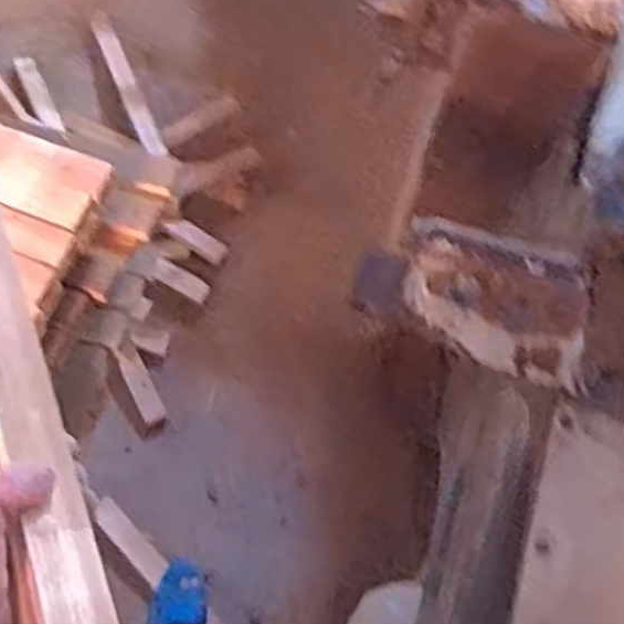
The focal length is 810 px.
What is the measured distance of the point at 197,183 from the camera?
1756 millimetres

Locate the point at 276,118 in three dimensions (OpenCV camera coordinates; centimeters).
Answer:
(-8.8, -48.0, 200.6)

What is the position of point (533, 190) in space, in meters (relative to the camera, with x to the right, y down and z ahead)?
(0.316, -0.175, 1.193)

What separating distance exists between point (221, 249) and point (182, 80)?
26.28 inches

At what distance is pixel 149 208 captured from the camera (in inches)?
35.54

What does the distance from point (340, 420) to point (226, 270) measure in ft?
1.285

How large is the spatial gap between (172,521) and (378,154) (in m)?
0.820

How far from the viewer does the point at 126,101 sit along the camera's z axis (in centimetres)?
184.8

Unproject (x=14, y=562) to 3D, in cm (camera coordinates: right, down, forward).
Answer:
(-17.6, 14.9, 47.6)

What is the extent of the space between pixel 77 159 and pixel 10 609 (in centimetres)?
47.8

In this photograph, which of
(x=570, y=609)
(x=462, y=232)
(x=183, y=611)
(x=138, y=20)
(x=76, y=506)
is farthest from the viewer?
(x=138, y=20)

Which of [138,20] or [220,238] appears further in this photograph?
[138,20]

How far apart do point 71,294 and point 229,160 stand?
1.013m

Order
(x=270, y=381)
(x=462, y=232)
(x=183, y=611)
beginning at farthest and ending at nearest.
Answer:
(x=270, y=381) > (x=183, y=611) > (x=462, y=232)

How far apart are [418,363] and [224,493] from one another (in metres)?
0.422

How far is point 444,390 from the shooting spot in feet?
4.747

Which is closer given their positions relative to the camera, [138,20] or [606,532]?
[606,532]

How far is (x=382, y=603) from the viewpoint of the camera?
1.260 m

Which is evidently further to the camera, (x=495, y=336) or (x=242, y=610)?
(x=242, y=610)

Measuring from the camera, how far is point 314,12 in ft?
7.538

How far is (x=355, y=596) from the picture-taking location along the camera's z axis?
138.3 centimetres

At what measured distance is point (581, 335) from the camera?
688 mm

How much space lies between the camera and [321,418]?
1.513 metres
